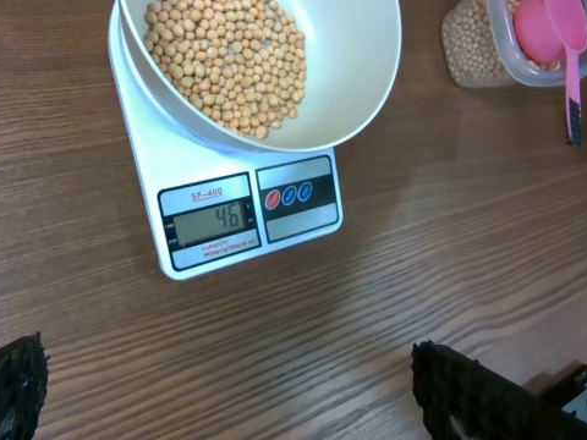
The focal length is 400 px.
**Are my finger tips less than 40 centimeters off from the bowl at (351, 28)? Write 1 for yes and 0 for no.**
1

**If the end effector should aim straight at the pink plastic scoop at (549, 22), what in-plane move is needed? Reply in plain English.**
Shift it 28 centimeters to the right and 8 centimeters up.

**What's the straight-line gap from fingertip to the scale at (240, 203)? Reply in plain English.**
It measures 19 centimeters.

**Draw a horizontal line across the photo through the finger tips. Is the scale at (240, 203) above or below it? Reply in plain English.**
In the photo, the scale at (240, 203) is above the finger tips.

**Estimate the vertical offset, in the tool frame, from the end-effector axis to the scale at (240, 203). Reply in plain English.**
The TCP, moving up or down in the tool frame to center on the scale at (240, 203), needs to go 4 centimeters down.

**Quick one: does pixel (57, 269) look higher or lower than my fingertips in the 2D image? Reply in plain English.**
In the 2D image, pixel (57, 269) appears higher than the fingertips.

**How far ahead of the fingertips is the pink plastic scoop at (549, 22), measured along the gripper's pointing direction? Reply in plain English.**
33 centimeters.

